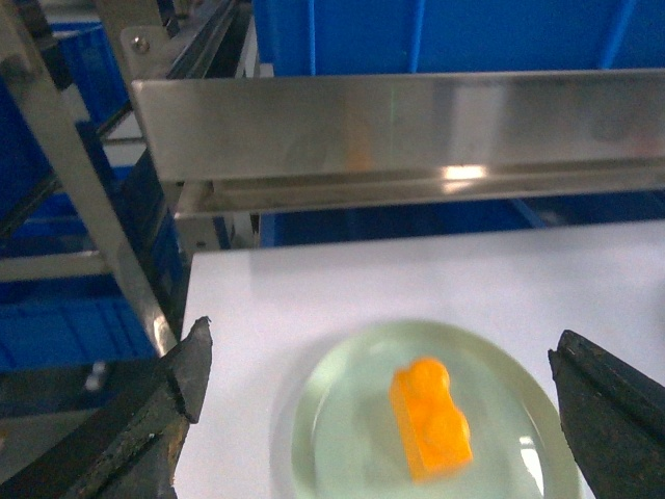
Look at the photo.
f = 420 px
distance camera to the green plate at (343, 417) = 29 cm.
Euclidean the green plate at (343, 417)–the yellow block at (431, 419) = 7 cm.
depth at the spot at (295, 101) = 28 cm.
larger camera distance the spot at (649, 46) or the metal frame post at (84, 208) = The metal frame post at (84, 208).
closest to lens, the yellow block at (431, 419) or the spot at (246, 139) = The yellow block at (431, 419).
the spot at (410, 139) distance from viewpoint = 30 cm.
